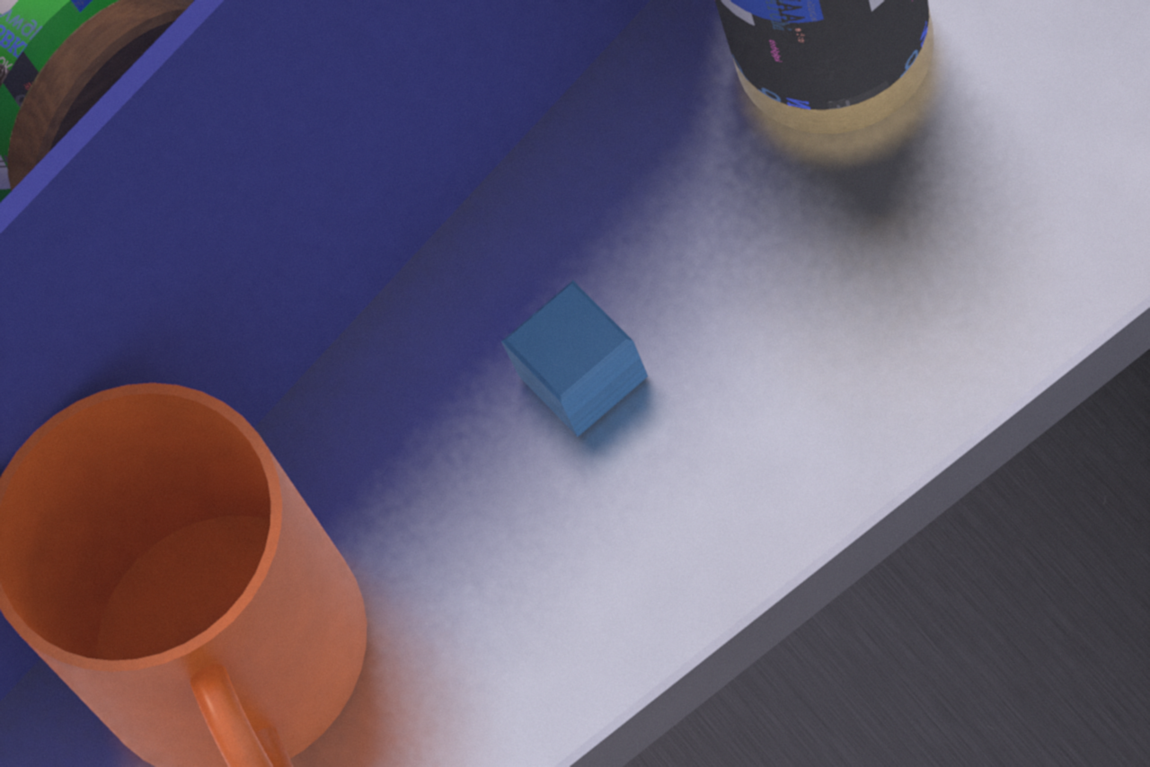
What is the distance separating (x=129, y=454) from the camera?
98.6 cm

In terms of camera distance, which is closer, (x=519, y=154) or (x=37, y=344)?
(x=37, y=344)

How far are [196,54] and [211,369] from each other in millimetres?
127

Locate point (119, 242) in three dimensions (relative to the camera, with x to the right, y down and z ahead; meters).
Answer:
(-0.119, -0.037, 0.935)

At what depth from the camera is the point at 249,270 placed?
0.994 meters

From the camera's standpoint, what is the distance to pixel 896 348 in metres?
1.019

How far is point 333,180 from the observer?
39.37 inches

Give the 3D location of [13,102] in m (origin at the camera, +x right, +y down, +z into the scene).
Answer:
(-0.159, -0.080, 1.017)

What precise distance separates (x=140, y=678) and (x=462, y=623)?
11.5 cm

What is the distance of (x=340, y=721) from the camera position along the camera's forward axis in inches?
39.55

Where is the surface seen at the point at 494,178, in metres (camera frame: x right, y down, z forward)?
(-0.024, -0.061, 1.066)

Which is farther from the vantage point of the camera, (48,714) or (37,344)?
(48,714)

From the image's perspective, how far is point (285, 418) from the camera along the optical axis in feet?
3.435

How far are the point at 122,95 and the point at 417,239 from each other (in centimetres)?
17.3

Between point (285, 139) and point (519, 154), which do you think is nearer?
point (285, 139)

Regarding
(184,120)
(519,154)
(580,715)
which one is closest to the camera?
(184,120)

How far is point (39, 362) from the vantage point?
939mm

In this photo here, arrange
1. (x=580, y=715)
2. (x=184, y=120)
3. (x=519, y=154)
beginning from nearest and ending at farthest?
1. (x=184, y=120)
2. (x=580, y=715)
3. (x=519, y=154)

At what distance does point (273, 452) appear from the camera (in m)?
1.043

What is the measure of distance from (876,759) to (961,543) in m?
0.119

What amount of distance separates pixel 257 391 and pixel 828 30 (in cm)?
19.5

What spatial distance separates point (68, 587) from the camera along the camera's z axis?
1.000 metres

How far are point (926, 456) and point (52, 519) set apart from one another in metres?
0.243
